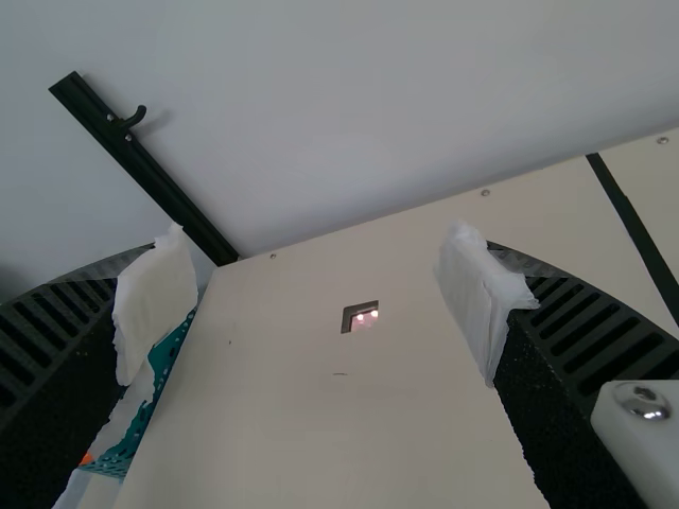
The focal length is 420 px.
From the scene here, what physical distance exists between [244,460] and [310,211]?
0.486 m

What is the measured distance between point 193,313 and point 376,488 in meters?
0.556

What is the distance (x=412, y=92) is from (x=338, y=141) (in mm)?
154

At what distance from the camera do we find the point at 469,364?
20.56 inches

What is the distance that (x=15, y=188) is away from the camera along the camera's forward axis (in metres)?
0.905

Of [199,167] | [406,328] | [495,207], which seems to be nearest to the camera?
[406,328]

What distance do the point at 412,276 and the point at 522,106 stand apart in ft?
1.082

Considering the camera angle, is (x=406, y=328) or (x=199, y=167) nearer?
(x=406, y=328)

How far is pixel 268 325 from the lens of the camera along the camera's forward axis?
0.749 meters

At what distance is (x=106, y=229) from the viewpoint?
969 millimetres

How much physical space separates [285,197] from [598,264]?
0.568m

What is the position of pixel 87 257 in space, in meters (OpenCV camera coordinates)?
(-0.642, 0.008, 1.049)

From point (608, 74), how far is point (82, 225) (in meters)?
1.089

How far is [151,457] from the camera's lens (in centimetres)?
66.8

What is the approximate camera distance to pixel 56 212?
37.21 inches

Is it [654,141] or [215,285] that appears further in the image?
[215,285]

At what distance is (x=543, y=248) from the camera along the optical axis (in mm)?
583

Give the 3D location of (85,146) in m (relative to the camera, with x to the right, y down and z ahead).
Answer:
(-0.502, -0.211, 0.812)

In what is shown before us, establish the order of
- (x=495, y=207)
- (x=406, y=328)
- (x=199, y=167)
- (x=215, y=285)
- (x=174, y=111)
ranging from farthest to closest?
(x=215, y=285) → (x=199, y=167) → (x=174, y=111) → (x=495, y=207) → (x=406, y=328)

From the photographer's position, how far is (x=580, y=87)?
642 millimetres

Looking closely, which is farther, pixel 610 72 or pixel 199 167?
pixel 199 167

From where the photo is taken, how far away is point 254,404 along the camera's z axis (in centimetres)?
64.2

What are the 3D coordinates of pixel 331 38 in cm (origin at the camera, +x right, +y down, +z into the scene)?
(-1.4, -33.0, 63.4)
